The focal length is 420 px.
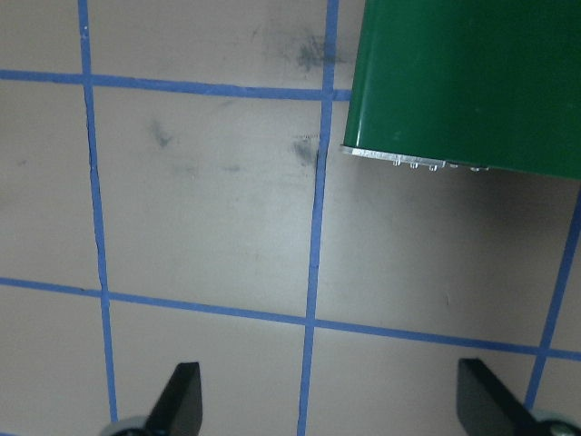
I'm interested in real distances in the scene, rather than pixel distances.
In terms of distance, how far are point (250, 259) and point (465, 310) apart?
9.03 inches

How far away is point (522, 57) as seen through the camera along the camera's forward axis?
0.985 ft

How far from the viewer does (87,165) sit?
0.450 meters

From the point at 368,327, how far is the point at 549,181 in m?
0.227

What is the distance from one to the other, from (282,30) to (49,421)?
575 mm

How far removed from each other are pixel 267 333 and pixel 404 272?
167 mm

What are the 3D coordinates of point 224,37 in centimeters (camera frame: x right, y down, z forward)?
(-6.5, -16.8, 39.4)

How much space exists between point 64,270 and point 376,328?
363 millimetres

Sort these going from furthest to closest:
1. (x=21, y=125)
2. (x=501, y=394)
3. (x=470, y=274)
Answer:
(x=21, y=125), (x=470, y=274), (x=501, y=394)

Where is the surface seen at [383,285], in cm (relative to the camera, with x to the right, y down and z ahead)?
(9.3, 7.1, 43.6)

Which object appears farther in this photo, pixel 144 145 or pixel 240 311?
pixel 240 311

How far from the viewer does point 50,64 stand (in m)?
0.427

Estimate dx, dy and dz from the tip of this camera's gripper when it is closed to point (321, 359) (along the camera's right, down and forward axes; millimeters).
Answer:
(19, 101, 311)

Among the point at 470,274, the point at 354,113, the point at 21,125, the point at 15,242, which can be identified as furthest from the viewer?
the point at 15,242

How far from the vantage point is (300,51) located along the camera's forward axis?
0.387 meters

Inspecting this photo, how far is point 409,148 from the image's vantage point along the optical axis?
0.325 m

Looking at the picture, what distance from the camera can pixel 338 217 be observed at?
424mm

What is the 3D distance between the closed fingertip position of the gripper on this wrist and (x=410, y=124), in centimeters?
22.0

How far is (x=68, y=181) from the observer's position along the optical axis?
45.9 cm

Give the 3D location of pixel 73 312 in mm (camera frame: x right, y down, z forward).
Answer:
(-267, 115, 506)

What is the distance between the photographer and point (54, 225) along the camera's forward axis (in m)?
0.477

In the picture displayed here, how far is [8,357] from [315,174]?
0.467 meters

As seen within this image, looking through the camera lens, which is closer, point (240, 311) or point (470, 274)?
point (470, 274)

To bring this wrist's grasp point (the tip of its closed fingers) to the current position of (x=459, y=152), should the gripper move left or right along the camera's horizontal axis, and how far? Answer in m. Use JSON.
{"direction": "right", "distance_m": 0.114}

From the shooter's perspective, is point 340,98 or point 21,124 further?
point 21,124

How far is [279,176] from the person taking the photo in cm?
42.2

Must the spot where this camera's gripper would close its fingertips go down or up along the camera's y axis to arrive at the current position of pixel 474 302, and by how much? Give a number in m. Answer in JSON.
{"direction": "down", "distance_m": 0.029}
